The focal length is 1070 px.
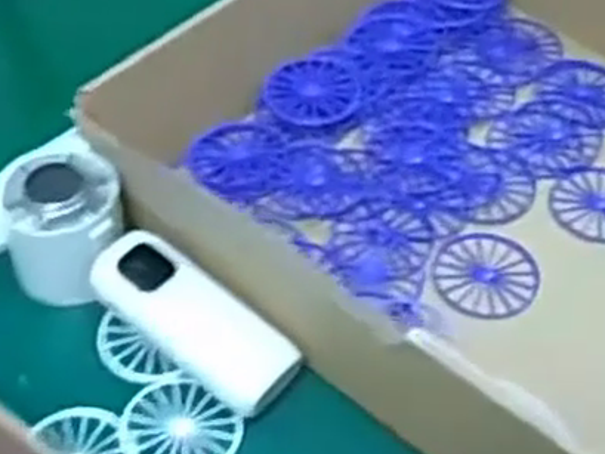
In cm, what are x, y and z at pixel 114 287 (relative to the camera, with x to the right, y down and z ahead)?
(-8.3, 2.7, 47.3)

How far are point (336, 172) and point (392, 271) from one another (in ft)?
0.215

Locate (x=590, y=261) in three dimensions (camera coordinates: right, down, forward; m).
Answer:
(0.143, 0.017, 0.526)

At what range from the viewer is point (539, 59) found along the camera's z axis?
2.022 ft

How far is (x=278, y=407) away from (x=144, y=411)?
0.059 metres

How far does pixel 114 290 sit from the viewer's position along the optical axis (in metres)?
0.473

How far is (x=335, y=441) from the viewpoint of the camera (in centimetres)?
46.0

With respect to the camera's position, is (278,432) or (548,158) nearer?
(278,432)

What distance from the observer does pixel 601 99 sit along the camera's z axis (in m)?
0.601

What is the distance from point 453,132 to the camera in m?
0.569

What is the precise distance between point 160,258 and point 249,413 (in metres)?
0.080

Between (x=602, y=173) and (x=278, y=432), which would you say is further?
(x=602, y=173)

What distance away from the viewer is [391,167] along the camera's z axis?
0.550m

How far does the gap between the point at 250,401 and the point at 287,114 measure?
0.179 meters

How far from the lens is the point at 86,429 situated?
1.500ft

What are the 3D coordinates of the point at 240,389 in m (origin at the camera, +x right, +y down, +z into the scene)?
(-0.027, 0.071, 0.459)

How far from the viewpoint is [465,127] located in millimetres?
574

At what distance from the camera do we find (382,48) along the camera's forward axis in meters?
0.601

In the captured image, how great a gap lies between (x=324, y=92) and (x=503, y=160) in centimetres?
10.2

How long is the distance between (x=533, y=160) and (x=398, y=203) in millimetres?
82
